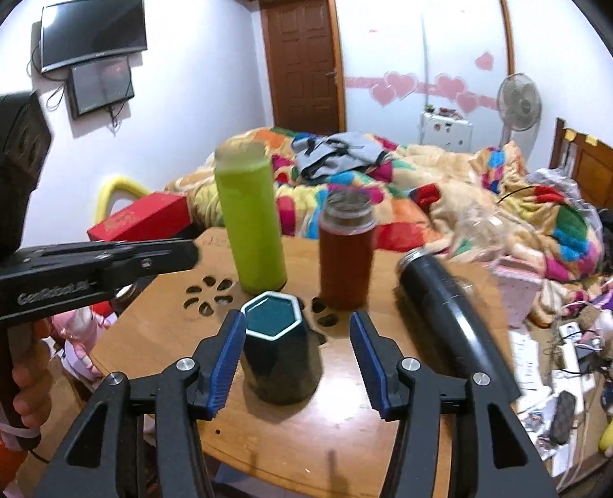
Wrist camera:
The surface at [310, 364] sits 7.2 inches from the camera.
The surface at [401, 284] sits 10.8 inches from the camera.
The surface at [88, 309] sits 12.8 inches from the camera.
